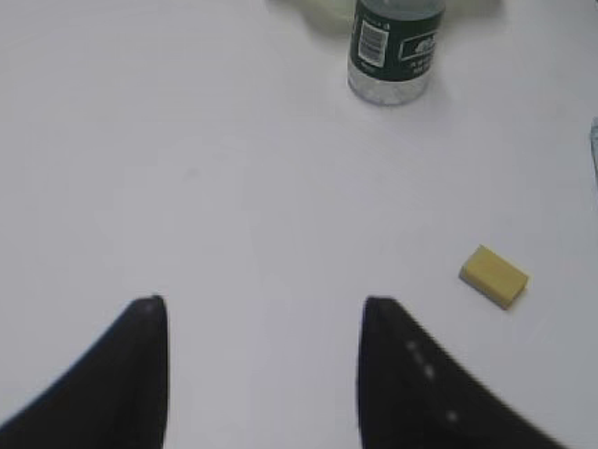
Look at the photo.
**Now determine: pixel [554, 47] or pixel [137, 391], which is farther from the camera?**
Pixel [554, 47].

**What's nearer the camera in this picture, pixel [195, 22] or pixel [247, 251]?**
Pixel [247, 251].

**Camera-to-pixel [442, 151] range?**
0.468 m.

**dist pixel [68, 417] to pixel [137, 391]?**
0.016 m.

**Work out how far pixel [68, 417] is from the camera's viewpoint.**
0.080 m.

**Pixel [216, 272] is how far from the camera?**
0.407 m.

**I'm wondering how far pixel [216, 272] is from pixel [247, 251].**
0.023 m.

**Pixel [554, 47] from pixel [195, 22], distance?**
0.282 m.

